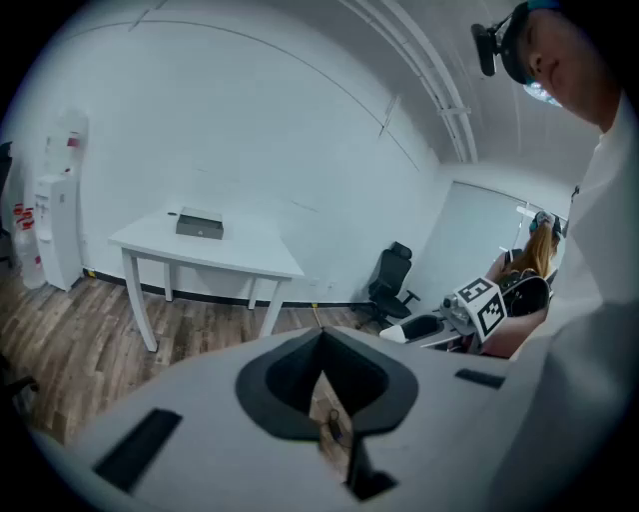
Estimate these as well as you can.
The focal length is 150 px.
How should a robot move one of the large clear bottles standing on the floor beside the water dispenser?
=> Grip it firmly around the body, keep it upright and lift it slowly, as it may be heavy if it's full.
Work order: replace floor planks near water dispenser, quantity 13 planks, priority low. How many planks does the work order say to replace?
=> 13 planks
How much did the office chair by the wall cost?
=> The photo can't show what the chair cost, so I can't tell.
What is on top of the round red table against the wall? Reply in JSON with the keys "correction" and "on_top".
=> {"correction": "The table against the wall is white with straight edges, not round and red.", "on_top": "a grey box-like object"}
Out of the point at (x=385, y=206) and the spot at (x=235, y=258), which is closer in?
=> The spot at (x=235, y=258) is nearer.
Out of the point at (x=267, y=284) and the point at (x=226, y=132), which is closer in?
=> The point at (x=226, y=132) is nearer the lens.
